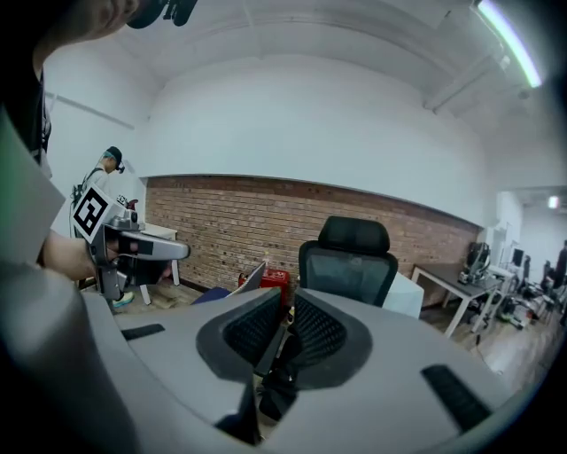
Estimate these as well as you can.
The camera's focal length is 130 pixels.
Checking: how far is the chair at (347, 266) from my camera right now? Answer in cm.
62.1cm
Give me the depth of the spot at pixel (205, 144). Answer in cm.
112.7cm
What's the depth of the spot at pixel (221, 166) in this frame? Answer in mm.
1139mm
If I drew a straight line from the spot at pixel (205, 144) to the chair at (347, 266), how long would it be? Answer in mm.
1591mm
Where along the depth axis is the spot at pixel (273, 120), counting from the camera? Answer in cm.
104.4cm
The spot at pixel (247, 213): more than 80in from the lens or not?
no
